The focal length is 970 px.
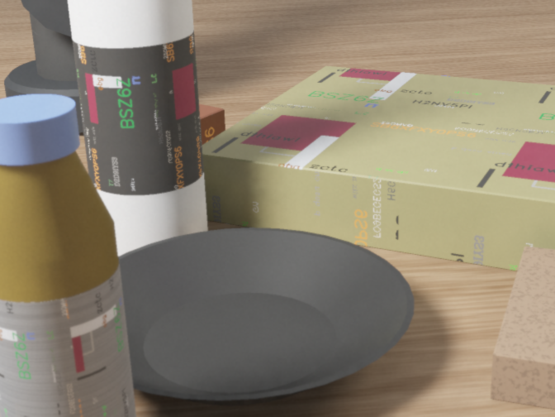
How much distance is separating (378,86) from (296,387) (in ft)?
1.101

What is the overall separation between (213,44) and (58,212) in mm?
675

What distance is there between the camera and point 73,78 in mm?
707

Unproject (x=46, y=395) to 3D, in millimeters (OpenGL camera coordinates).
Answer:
(-74, -60, -310)

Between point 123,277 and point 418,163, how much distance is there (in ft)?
0.551

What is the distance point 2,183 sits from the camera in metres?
0.292

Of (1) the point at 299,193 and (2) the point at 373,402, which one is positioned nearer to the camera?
(2) the point at 373,402

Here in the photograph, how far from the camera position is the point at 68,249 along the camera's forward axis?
0.967 ft

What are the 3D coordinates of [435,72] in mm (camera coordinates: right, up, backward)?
(135, 116, -826)

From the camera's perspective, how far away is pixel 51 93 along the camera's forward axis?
0.688 meters

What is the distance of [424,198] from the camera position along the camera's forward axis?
487 mm

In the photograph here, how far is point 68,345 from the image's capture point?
12.00 inches

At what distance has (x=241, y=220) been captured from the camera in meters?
0.541

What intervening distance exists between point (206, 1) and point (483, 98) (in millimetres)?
605

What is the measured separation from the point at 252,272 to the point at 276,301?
24 millimetres

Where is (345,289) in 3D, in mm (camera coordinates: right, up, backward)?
(31, -37, -445)

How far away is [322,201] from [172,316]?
114 mm

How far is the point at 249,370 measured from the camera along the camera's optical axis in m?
0.399

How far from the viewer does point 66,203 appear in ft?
0.968
